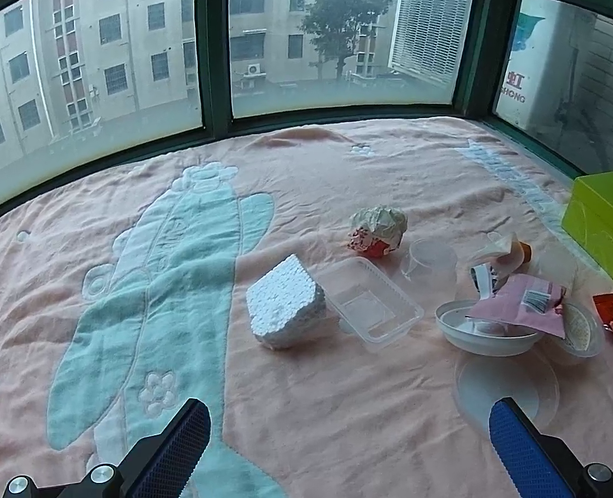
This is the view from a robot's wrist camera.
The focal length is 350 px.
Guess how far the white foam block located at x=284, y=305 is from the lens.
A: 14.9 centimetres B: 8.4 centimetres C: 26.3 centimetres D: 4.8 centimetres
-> C
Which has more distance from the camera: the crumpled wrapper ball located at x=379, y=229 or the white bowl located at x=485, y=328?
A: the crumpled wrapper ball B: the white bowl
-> A
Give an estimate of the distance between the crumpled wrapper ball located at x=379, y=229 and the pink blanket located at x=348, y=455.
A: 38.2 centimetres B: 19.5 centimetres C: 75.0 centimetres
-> B
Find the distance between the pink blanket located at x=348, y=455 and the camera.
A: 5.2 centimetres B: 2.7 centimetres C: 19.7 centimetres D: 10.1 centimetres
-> C
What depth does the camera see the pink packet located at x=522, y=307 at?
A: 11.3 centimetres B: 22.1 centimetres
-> B
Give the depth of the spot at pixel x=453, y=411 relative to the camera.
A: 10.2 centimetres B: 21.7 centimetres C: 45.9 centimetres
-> B
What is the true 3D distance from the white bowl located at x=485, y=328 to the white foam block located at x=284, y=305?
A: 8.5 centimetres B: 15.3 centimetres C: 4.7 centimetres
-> B
